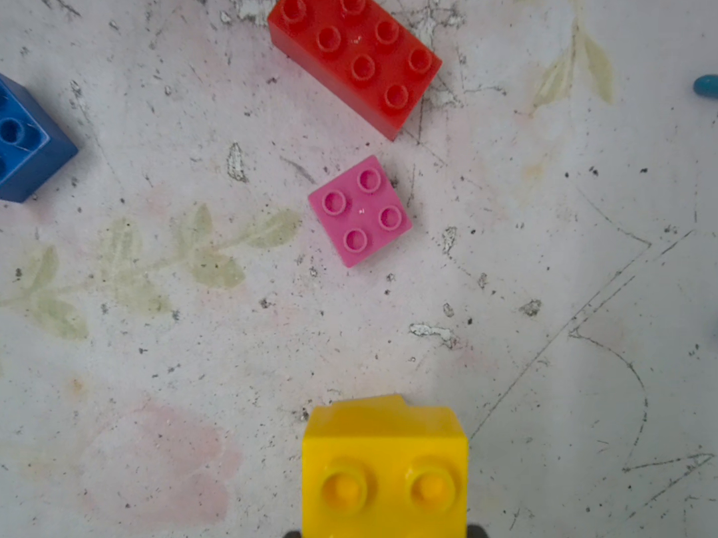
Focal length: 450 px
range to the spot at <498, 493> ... 20.8 centimeters.
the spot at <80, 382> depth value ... 19.2 centimeters.
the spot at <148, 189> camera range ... 19.4 centimeters.
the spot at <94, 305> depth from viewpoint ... 19.2 centimeters.
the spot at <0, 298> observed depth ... 18.9 centimeters.
